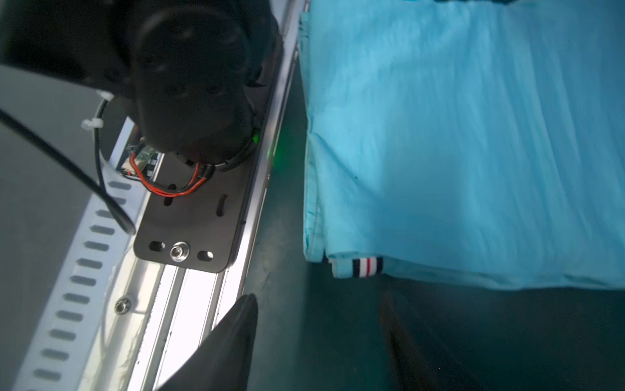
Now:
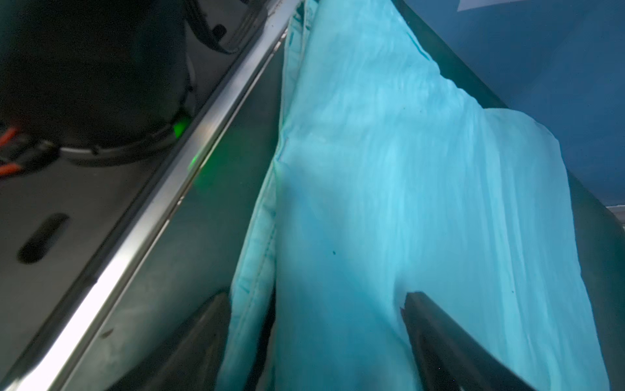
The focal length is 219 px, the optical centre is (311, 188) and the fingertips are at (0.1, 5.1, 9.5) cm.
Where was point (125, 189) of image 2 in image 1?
[243, 177]
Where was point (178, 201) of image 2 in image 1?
[267, 177]
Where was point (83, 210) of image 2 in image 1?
[231, 191]
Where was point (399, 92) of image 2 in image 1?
[389, 46]
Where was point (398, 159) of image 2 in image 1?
[398, 99]
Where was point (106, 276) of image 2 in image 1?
[248, 219]
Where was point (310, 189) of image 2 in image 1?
[333, 143]
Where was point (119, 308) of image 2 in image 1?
[258, 231]
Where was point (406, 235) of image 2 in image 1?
[415, 153]
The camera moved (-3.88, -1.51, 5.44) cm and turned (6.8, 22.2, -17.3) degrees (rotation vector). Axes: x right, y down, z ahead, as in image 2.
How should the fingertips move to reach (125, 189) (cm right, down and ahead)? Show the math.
Match in image 1: (243, 177)
Lens distortion: small
Without the rotation = (243, 177) rotated by (-6.8, -22.2, 17.3) degrees = (137, 164)
Shift in y = 164 - 189 = -25 px
Pixels from centre = 164 - 188 = -24 px
Depth = (focal length * move down - pixels from centre * move ahead) / shift = (219 * (-1.51) - (-24) * 5.44) / (-25) = (-330.69 - (-130.56)) / (-25) = -200.13 / (-25) = 8.0 cm
Right of the camera = (x - centre x) * depth / focal length = (125 - 311) * 8.0 / 219 = -6.8 cm
Down from the camera = (y - centre y) * depth / focal length = (189 - 188) * 8.0 / 219 = 0.0 cm
Offset = (right, down, depth) - fingertips = (-6.8, 0.0, 8.0) - (0.1, 5.1, 9.5) = (-6.9, -5.1, -1.5) cm
Is that point where the fingertips would close? no
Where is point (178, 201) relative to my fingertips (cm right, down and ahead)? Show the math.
Match in image 1: (267, 177)
Lens distortion: small
Without the rotation = (267, 177) rotated by (-6.8, -22.2, 17.3) degrees = (170, 174)
Shift in y = 174 - 201 = -27 px
Pixels from centre = 174 - 188 = -14 px
Depth = (focal length * move down - pixels from centre * move ahead) / shift = (219 * (-1.51) - (-14) * 5.44) / (-27) = (-330.69 - (-76.16)) / (-27) = -254.53 / (-27) = 9.4 cm
Right of the camera = (x - centre x) * depth / focal length = (178 - 311) * 9.4 / 219 = -5.7 cm
Down from the camera = (y - centre y) * depth / focal length = (201 - 188) * 9.4 / 219 = 0.6 cm
Offset = (right, down, depth) - fingertips = (-5.7, 0.6, 9.4) - (0.1, 5.1, 9.5) = (-5.8, -4.5, -0.1) cm
Is that point where the fingertips would close? no
